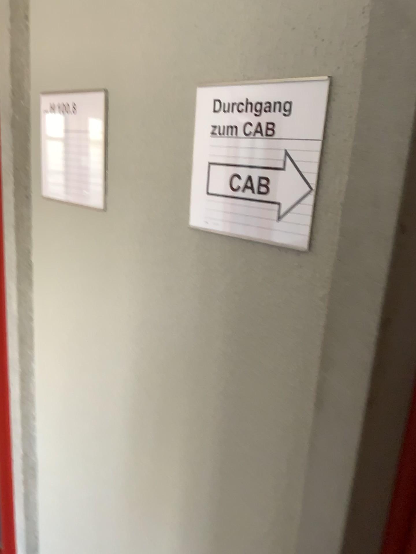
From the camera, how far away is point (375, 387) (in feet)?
1.77

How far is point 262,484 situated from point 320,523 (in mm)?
118

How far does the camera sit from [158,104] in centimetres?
75

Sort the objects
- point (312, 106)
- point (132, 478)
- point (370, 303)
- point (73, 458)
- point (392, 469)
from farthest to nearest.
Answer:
1. point (73, 458)
2. point (132, 478)
3. point (392, 469)
4. point (312, 106)
5. point (370, 303)

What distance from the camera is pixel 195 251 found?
0.74 m

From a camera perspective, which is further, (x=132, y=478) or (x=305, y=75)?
(x=132, y=478)

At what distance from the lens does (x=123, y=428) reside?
36.8 inches

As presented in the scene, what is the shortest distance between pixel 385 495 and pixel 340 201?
416 mm

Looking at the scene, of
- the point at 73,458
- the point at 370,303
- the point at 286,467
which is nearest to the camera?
the point at 370,303

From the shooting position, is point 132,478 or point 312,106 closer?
point 312,106

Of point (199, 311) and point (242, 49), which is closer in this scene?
point (242, 49)

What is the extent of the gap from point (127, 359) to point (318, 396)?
1.38ft

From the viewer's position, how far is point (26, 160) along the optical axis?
1011mm

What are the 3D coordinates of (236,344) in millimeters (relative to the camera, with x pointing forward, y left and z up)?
(710, -44, -112)

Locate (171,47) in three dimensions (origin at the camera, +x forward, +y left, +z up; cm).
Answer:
(72, 6, 34)

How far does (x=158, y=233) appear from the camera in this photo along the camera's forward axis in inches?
31.2

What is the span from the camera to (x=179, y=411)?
2.67 ft

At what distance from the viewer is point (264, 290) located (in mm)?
663

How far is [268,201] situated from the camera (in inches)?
25.0

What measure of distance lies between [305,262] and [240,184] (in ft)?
0.48

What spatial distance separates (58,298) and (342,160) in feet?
2.32

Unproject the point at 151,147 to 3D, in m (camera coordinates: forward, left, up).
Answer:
(0.77, 0.09, 0.21)

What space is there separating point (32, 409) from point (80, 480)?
0.73ft
